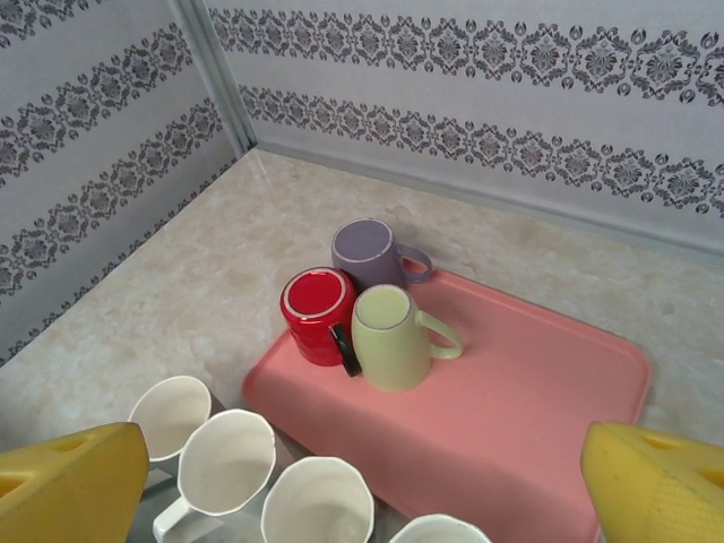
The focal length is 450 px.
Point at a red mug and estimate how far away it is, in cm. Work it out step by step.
Pixel: (318, 299)
Edge pixels: (308, 360), (322, 267)
Apparent size = sqrt((322 - 308)^2 + (360 - 267)^2) = 94 px
Actual size: about 10.9 cm
Distance = focal length * actual size / apparent size = 450 * 10.9 / 94 = 52.2 cm
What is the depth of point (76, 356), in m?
0.606
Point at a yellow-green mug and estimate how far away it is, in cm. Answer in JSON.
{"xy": [396, 350], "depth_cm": 43.8}
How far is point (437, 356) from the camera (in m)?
0.489
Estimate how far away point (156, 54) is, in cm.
72.4
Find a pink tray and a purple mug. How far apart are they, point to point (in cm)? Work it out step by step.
Pink tray: pixel (479, 446), depth: about 43.6 cm
Purple mug: pixel (365, 251), depth: about 51.2 cm
Offset in the image plane: about 22.4 cm
Depth offset = 51.2 - 43.6 = 7.6 cm
Straight-line distance = sqrt(offset in the image plane^2 + depth offset^2) = sqrt(22.4^2 + 7.6^2) = 23.7 cm
